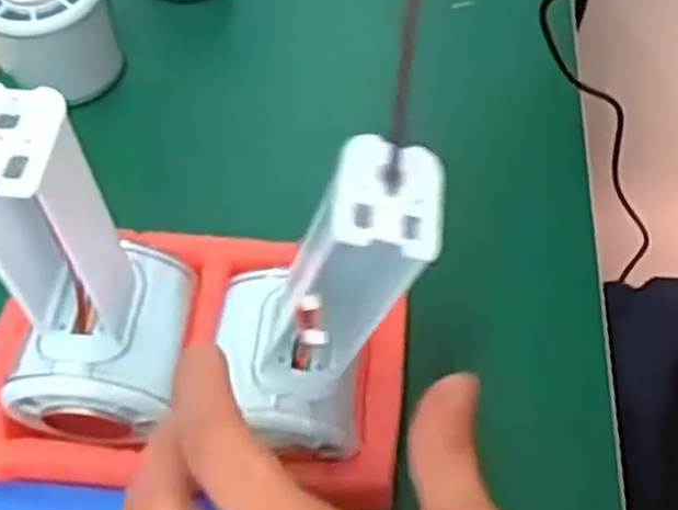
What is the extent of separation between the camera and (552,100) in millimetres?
538

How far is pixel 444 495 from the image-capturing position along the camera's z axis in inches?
9.51

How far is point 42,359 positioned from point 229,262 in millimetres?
77

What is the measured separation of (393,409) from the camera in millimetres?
306

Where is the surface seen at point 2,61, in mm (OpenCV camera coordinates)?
(-162, -95, 425)

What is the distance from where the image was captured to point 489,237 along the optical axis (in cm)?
53.9

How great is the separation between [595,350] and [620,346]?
0.62 inches

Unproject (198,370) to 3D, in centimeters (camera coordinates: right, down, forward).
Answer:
(-4.0, 3.2, 25.7)

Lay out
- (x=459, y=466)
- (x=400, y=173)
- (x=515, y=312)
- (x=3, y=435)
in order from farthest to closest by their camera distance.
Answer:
(x=515, y=312) > (x=3, y=435) > (x=459, y=466) > (x=400, y=173)

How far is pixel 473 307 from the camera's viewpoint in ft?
1.72

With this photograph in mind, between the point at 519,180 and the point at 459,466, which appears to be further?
the point at 519,180

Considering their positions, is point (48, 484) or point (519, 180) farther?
point (519, 180)

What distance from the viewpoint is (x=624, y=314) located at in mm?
520

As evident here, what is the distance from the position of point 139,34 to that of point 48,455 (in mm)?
242

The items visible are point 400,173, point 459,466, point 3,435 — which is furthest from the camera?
point 3,435

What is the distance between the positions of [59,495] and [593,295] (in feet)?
1.07

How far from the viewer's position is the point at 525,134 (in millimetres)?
541

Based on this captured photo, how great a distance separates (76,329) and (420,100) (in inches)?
12.20

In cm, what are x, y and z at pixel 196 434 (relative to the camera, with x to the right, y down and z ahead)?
(-3.7, 4.7, 24.0)

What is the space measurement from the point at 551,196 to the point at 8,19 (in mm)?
327

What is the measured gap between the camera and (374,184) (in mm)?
210

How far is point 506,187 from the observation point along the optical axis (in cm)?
54.3

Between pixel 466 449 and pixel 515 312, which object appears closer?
pixel 466 449
